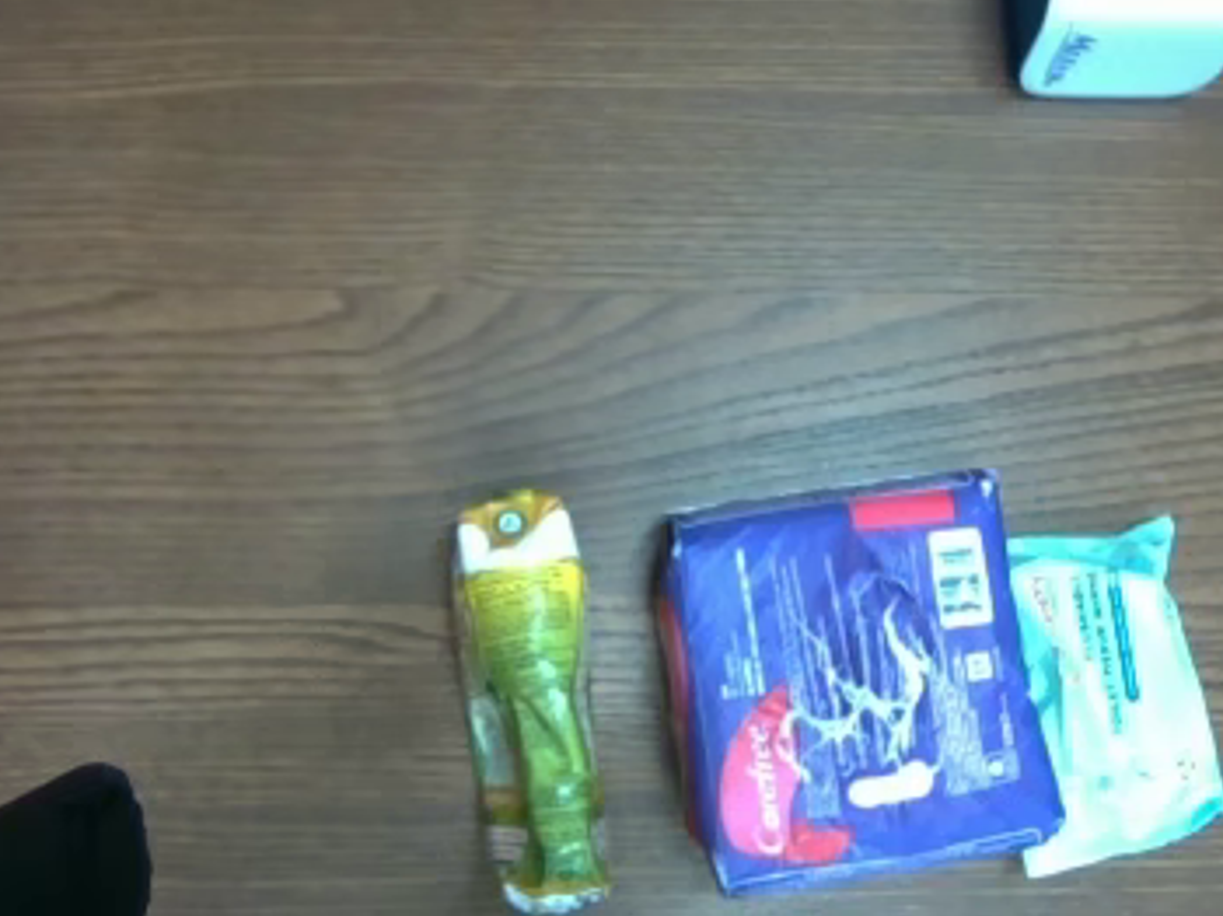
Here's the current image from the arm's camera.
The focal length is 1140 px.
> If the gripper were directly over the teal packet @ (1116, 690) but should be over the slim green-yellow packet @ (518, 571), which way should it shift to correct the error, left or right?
Left.
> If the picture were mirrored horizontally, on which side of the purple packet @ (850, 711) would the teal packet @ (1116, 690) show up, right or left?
Left.
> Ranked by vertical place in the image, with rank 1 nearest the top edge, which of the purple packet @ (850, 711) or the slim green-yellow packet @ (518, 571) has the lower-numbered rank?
The slim green-yellow packet.
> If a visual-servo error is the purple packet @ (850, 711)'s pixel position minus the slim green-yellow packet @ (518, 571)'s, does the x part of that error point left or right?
Right.
